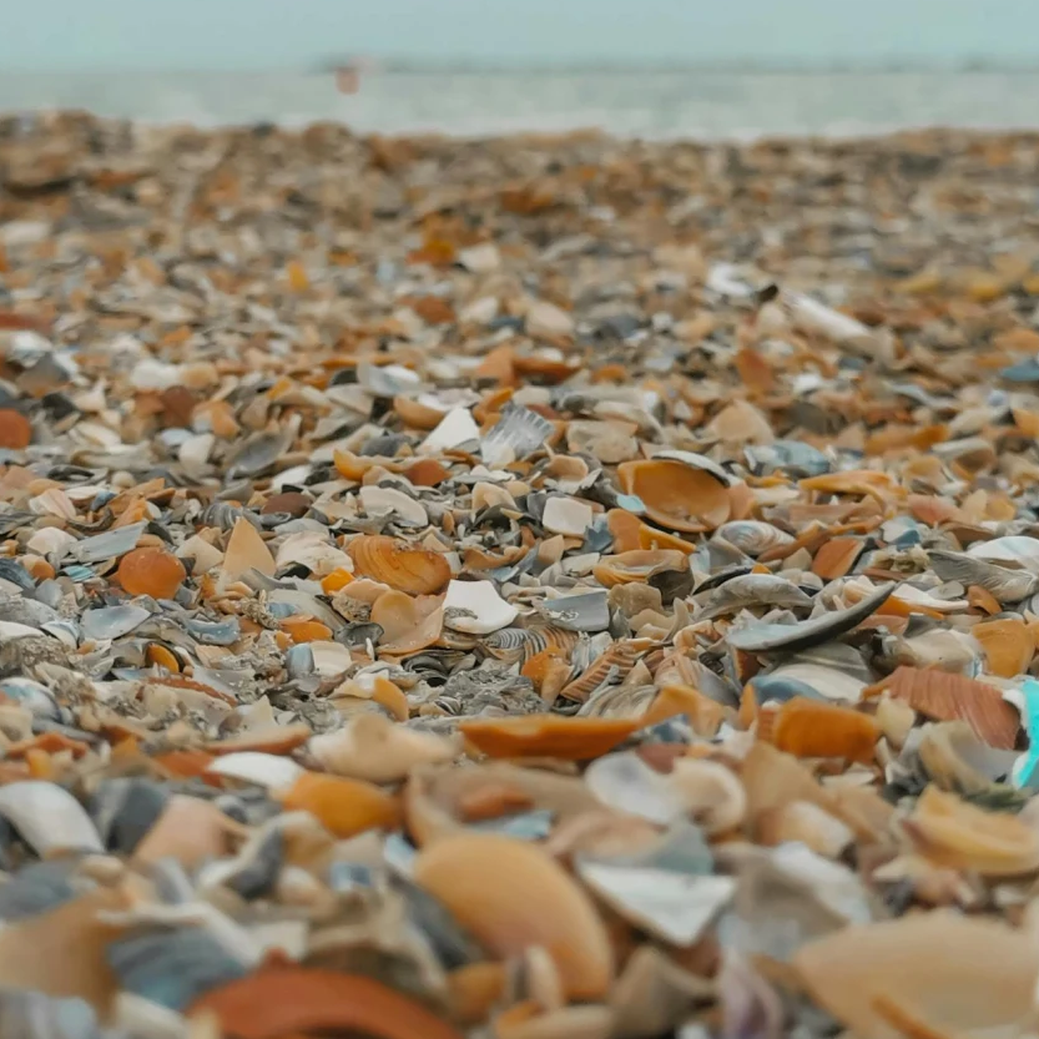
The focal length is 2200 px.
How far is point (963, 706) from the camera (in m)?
0.422
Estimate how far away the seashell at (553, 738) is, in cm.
37.0
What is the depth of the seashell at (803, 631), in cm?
45.5
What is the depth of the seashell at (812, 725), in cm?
39.2
